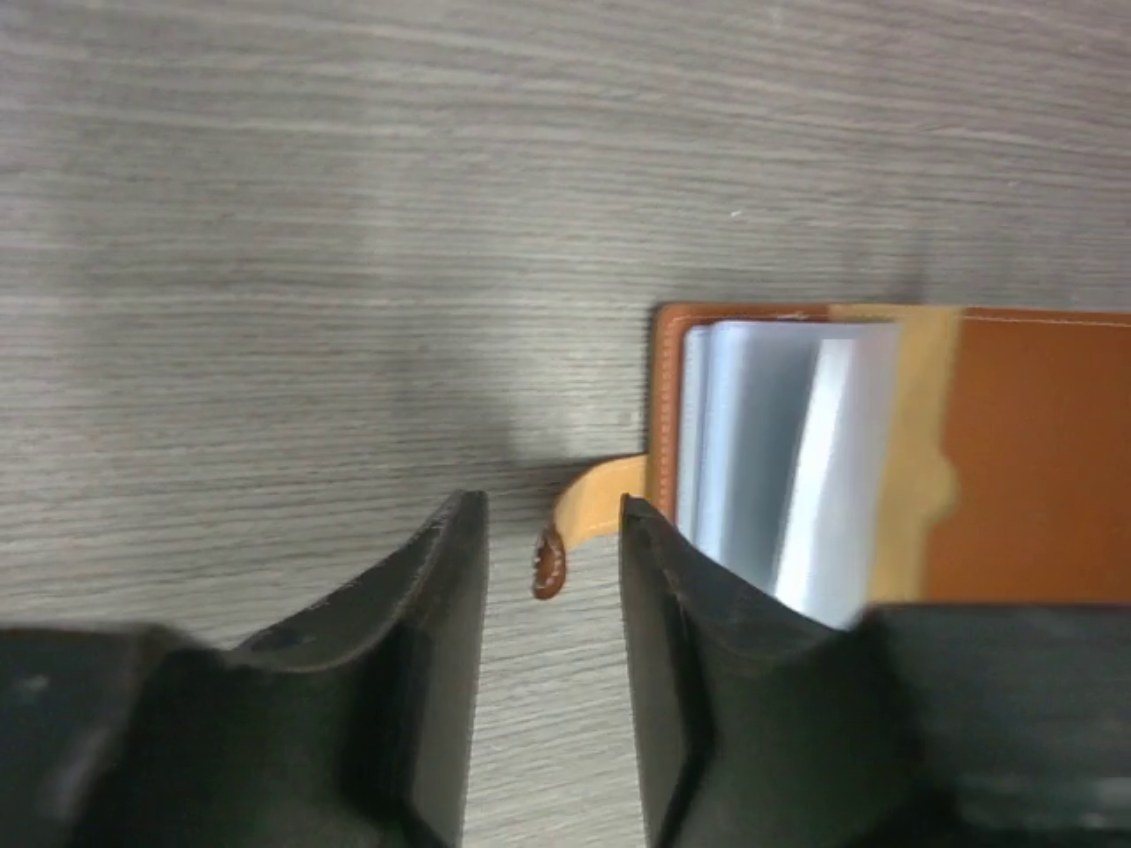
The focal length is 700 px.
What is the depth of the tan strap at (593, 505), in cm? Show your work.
Physical size ≈ 4.2 cm
Edge pixels: (535, 569), (640, 455)
Apparent size = sqrt((640 - 535)^2 + (569 - 455)^2) = 155 px
Distance = focal length * physical size / apparent size = 700 * 4.2 / 155 = 19.0 cm
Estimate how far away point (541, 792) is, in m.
0.203
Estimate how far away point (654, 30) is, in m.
0.171
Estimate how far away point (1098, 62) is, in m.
0.225
